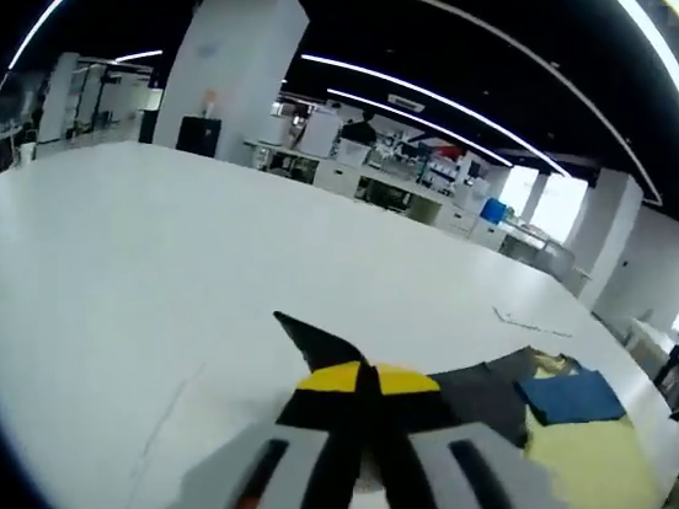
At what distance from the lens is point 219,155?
2104 millimetres

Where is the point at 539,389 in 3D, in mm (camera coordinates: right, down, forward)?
(281, 197, 251)

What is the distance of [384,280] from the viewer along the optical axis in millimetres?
451

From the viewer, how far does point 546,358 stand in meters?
0.327

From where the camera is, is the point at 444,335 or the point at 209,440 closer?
the point at 209,440

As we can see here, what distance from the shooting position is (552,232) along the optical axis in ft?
13.401

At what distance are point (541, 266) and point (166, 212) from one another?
3133mm

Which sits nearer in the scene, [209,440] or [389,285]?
[209,440]

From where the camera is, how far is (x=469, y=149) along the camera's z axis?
589.7 centimetres

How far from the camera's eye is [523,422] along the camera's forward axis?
198 millimetres

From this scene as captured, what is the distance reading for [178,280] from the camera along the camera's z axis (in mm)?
283

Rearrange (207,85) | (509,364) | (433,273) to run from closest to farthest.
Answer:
(509,364) → (433,273) → (207,85)

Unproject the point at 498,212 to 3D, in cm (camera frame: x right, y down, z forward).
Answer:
(170.4, -46.5, 238.9)

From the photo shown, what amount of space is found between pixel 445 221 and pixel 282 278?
7.398ft

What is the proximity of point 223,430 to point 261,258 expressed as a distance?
27.9 centimetres

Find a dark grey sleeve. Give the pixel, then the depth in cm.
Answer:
(482, 391), 24.6 cm

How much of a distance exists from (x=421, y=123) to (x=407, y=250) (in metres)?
6.421

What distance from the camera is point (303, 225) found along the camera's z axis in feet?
1.902
